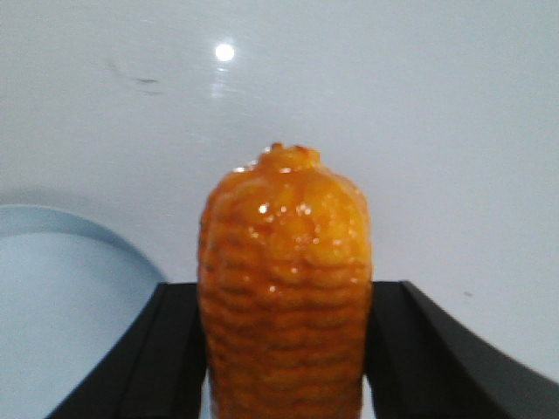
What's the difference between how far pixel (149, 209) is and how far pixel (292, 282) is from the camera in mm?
~143 millimeters
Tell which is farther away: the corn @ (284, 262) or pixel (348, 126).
pixel (348, 126)
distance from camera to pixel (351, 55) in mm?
~247 millimeters
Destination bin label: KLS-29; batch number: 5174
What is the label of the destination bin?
The destination bin label is KLS-29.
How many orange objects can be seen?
There is one orange object.
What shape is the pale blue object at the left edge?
Round, like a plate
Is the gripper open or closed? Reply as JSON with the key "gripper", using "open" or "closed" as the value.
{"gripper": "closed"}
